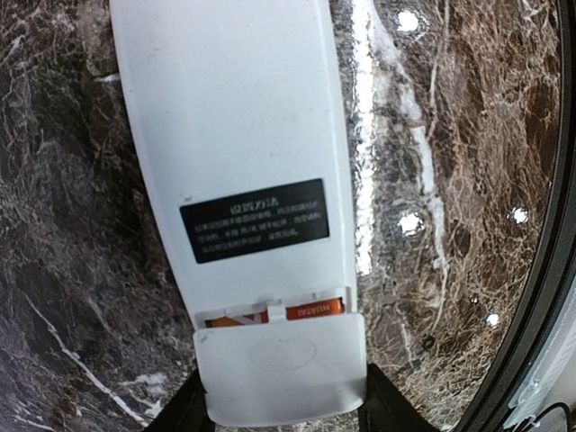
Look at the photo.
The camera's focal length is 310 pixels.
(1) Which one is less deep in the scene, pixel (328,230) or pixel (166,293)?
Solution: Pixel (328,230)
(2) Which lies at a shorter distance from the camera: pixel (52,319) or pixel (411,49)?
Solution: Pixel (411,49)
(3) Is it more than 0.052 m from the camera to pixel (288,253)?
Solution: Yes
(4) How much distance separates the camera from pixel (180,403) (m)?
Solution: Around 0.069 m
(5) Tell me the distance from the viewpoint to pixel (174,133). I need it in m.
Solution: Around 0.069 m
